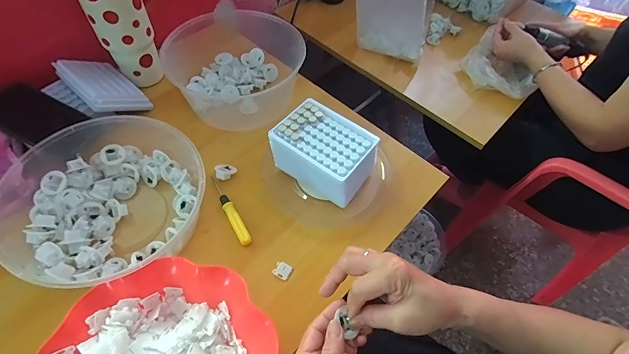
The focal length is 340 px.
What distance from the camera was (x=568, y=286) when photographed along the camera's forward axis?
891 mm

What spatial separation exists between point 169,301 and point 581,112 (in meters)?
0.74

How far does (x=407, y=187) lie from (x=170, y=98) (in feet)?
1.45

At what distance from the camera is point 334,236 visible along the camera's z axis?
487 millimetres

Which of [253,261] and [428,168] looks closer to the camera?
[253,261]

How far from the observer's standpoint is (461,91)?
29.82 inches

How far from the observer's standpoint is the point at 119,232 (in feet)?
1.57

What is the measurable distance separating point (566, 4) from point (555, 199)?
0.87 metres

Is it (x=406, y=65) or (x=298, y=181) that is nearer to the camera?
(x=298, y=181)

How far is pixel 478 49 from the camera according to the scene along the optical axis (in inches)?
30.08

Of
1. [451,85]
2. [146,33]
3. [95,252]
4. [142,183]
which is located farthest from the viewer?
[451,85]

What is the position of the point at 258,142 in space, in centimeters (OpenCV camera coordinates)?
(-9.0, -5.5, 54.8)

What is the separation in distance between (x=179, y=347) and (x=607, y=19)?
1852 millimetres

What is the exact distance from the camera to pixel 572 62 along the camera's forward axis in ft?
3.48

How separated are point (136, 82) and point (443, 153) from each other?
703 millimetres

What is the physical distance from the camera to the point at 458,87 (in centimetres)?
76.2

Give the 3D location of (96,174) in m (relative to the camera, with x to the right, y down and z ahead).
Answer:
(-0.318, -0.004, 0.495)

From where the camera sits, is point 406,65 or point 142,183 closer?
point 142,183

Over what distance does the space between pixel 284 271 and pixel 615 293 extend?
3.963 ft

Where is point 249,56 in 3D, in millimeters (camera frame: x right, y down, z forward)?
(-124, -232, 652)

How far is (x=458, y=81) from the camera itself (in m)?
0.77

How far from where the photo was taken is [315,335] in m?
0.35

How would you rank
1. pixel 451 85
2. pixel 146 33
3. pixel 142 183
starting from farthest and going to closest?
1. pixel 451 85
2. pixel 146 33
3. pixel 142 183
